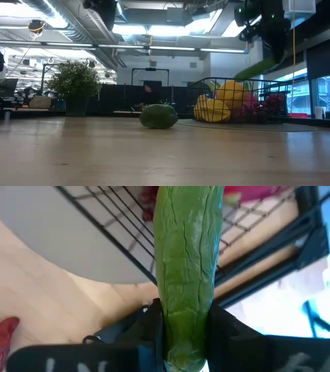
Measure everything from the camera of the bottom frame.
closer: the spot at pixel (98, 265) or the green cucumber at (188, 263)	the green cucumber at (188, 263)
the spot at pixel (256, 233) camera range	0.278 m
farther of the spot at pixel (162, 362) and the spot at pixel (125, 201)	the spot at pixel (125, 201)
the spot at pixel (185, 223)/the spot at pixel (37, 314) closer to camera	the spot at pixel (185, 223)
the spot at pixel (156, 304) distance from viewpoint	0.091 m
